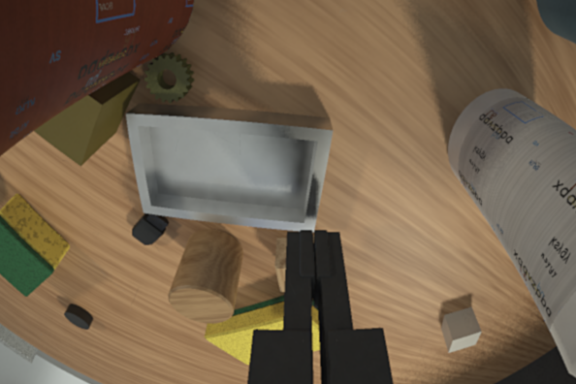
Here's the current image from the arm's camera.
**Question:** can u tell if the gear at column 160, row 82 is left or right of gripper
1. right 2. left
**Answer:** 2

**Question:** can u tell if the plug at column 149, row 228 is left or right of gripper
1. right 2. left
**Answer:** 2

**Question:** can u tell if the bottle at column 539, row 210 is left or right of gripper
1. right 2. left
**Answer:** 1

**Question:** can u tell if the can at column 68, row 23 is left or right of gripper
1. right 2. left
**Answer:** 2

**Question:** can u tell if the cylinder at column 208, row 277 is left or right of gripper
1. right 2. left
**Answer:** 2

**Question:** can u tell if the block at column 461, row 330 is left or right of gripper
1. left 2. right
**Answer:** 2

